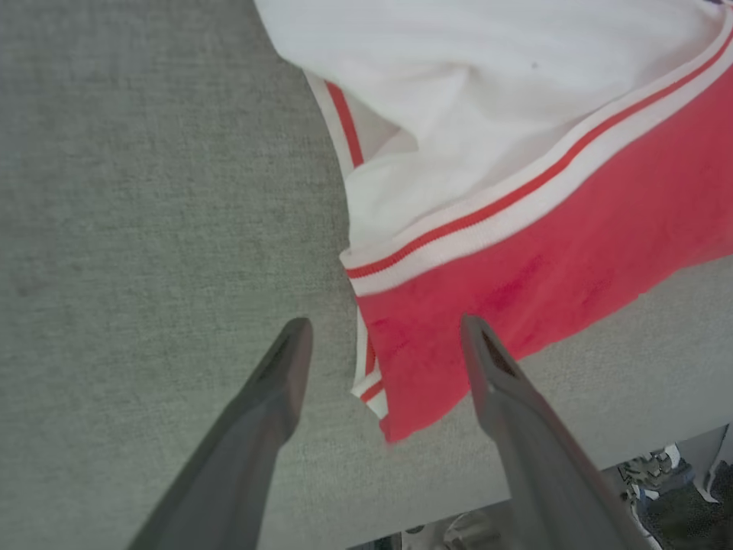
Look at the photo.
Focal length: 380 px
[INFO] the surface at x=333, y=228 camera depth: 123 mm.
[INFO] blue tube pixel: Not in frame.
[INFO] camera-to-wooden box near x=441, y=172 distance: No wooden box in this image.
